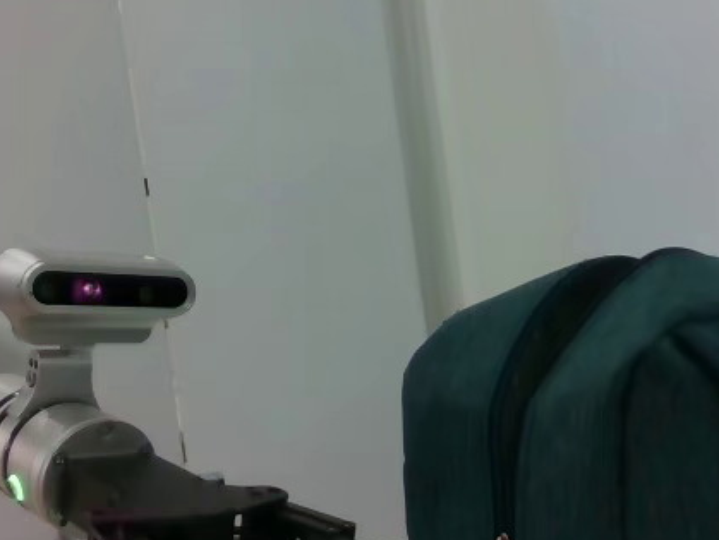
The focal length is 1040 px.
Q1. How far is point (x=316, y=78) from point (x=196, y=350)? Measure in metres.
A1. 0.43 m

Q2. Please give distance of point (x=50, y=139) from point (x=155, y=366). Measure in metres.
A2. 0.36 m

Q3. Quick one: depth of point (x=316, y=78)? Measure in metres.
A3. 1.45 m

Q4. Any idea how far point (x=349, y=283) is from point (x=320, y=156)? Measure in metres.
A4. 0.19 m

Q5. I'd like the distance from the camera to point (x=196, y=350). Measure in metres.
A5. 1.53 m

